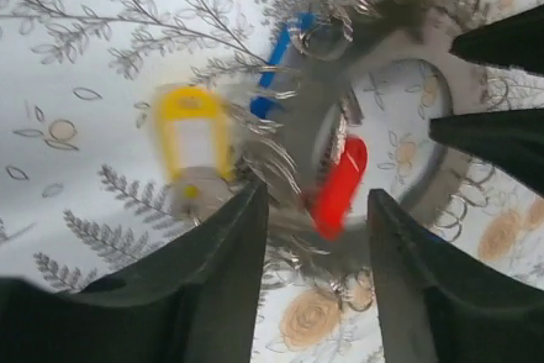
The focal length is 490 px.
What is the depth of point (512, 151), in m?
0.18
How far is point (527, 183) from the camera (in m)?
0.18
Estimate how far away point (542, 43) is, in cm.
18.3
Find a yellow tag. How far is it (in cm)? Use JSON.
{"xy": [190, 117], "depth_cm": 17.8}
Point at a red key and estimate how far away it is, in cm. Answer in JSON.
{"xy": [333, 201], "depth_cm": 22.1}
